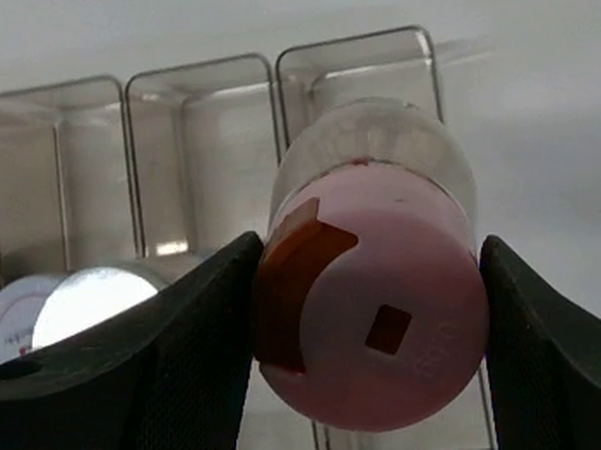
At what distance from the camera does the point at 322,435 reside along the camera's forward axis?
39.1 cm

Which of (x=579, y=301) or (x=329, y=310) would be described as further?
(x=579, y=301)

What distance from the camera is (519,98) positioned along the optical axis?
1.180 feet

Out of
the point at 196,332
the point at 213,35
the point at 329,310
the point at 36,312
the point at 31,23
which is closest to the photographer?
the point at 196,332

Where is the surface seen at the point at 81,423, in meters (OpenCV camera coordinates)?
(-0.022, 0.020, 0.073)

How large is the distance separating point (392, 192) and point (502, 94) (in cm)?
26.4

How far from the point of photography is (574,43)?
35.1 cm

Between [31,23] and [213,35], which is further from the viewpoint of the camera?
[31,23]

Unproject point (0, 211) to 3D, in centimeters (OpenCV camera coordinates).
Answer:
(-18.4, -1.0, 44.6)

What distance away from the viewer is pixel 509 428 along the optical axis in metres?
0.109

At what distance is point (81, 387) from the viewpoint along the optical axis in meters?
0.073

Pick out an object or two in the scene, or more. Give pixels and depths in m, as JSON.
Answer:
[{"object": "pink cap", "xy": [374, 308], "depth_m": 0.127}]

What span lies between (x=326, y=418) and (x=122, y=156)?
12.61 inches

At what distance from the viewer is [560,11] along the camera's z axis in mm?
353

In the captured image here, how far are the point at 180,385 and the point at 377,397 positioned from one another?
4.5 cm

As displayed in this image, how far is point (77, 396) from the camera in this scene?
0.236ft

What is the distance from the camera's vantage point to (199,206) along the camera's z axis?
1.347ft

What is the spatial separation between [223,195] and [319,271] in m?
0.286
